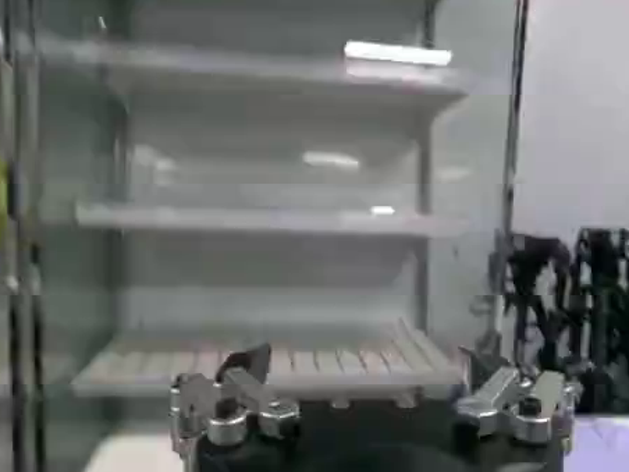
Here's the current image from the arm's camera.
[request] distance camera the spot at pixel (579, 151)
Spell it out.
[reply] one hundred seventy-four centimetres
[request] How far away does the spot at pixel (137, 25) sit from the point where this was shot? Spell it out.
[reply] one hundred thirty-four centimetres
[request] From where this photo was taken, how far away is the spot at pixel (448, 322)? Spell it out.
[reply] one hundred thirty centimetres
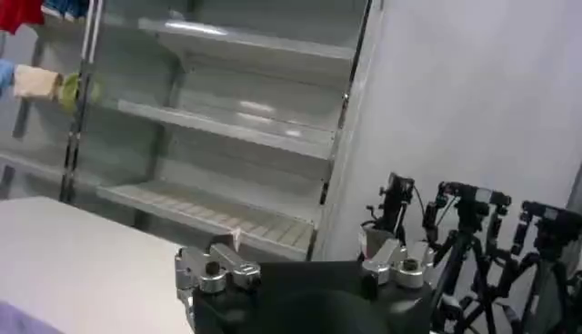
[request] distance camera the spot at pixel (564, 198)
Spell it out.
[reply] one hundred thirty-eight centimetres
[request] How far away does the spot at pixel (108, 70) sit from the point where this was shot? Spell it out.
[reply] one hundred sixteen centimetres
[request] From where this photo was taken, how far away is the spot at pixel (75, 149)? Spell it out.
[reply] one hundred twelve centimetres
